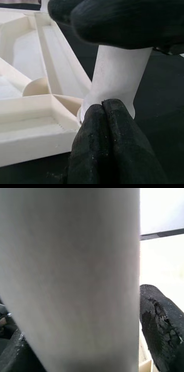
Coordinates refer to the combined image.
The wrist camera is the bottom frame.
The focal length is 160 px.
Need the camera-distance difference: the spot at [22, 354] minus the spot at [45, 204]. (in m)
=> 0.023 meters
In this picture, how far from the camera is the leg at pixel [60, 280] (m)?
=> 0.046 meters
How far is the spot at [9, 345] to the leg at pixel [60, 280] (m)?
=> 0.039 meters
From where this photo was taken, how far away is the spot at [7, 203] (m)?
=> 0.036 meters
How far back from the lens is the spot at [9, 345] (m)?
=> 0.062 meters
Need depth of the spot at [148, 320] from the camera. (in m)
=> 0.072 meters
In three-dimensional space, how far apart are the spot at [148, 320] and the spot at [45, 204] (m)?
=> 0.063 meters
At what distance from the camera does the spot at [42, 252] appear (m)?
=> 0.042 meters
